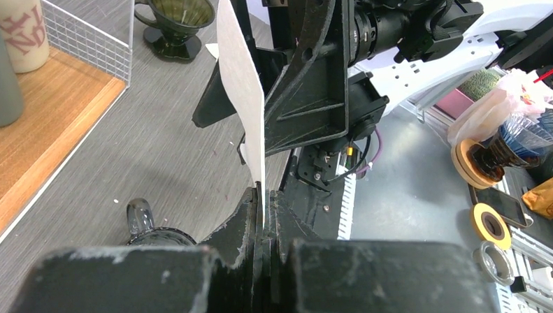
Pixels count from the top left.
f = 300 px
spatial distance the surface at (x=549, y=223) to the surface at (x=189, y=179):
329cm
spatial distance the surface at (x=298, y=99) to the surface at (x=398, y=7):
13cm
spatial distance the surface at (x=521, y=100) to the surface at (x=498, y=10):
41cm
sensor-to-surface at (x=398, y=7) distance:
25cm
